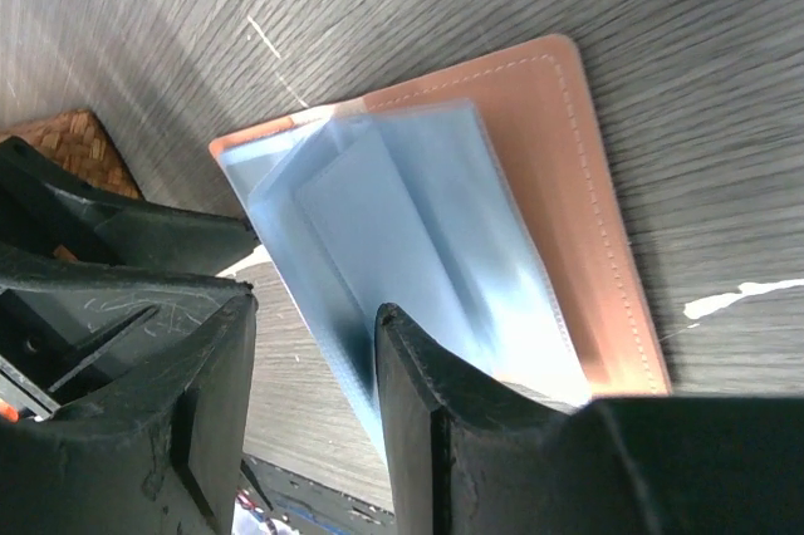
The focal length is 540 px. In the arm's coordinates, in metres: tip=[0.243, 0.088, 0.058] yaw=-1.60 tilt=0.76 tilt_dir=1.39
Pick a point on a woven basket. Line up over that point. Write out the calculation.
Woven basket: at (69, 138)
Spot straight below the gripper: (313, 306)
Gap right in the picture: about -0.204 m
Gap up in the picture: about -0.048 m (measured in the arm's xy plane; from this camera angle, the point appears above the landing spot)
Picture right, in the arm's axes = (cos(yaw), sin(yaw)) = (cos(-1.60), sin(-1.60)) = (-0.029, -1.000)
Picture up, in the arm's axes = (-sin(yaw), cos(yaw)) = (1.000, -0.029)
Move = gap right * picture right + gap up * picture up = -0.204 * (-0.029, -1.000) + (-0.048) * (1.000, -0.029) = (-0.042, 0.205) m
New position = tip + move = (0.243, 0.088) + (-0.042, 0.205) = (0.201, 0.293) m
Length of the move = sqrt((-0.042)^2 + 0.205^2) = 0.209 m
Already lined up (within 0.02 m)? 0.209 >= 0.02, so no
